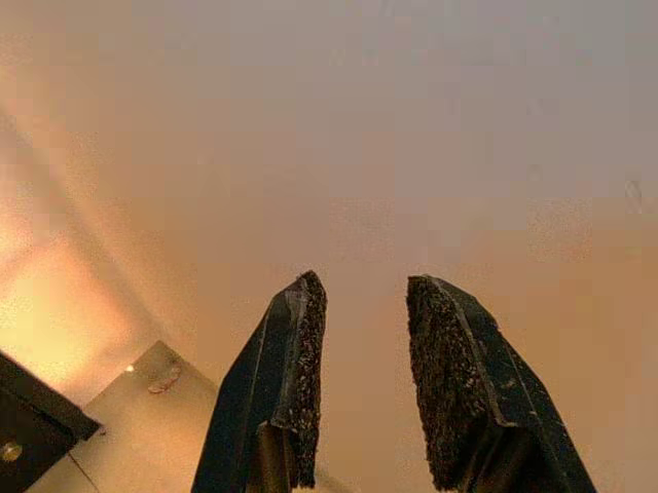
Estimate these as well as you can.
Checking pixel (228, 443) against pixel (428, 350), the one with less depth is pixel (228, 443).
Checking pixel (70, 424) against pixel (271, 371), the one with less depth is pixel (271, 371).
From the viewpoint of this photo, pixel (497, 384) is 7.1 cm away.
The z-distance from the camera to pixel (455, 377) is 7.8 cm.
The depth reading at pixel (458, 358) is 7.9 cm.
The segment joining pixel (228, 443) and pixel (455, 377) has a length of 4.2 cm.
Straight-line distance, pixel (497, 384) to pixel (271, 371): 3.9 cm.
